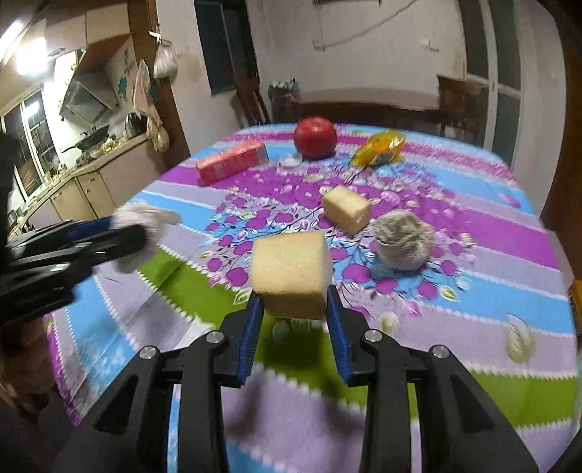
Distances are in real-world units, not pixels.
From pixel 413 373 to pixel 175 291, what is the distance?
0.700 feet

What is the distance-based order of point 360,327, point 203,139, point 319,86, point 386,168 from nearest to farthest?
point 360,327, point 386,168, point 203,139, point 319,86

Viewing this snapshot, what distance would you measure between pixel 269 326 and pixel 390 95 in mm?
1494

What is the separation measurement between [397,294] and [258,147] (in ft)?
1.126

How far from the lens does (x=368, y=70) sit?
61.22 inches

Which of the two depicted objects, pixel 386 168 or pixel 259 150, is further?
pixel 259 150

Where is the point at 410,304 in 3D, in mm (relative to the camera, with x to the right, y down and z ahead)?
(94, 53, 155)

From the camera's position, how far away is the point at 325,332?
0.498 feet

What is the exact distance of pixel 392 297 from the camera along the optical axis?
0.539 ft

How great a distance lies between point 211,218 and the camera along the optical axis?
292mm

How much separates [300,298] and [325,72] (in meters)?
2.316

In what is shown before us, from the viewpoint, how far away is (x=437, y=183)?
285 mm

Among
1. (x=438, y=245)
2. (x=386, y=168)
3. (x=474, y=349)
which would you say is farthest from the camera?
(x=386, y=168)

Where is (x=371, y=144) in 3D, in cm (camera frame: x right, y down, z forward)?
(13.0, -15.1, 33.3)

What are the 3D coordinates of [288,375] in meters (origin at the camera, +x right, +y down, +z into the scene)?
(-0.002, 0.092, 0.131)

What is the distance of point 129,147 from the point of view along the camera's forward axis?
3.913 feet

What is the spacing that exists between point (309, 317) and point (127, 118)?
190.9 cm

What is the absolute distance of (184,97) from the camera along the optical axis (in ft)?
3.955

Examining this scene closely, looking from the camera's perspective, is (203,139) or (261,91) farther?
(261,91)

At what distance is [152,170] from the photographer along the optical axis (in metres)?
1.415

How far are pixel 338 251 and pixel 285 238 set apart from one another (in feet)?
0.370

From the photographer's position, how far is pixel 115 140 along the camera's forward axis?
4.526ft

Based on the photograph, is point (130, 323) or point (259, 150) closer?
point (130, 323)
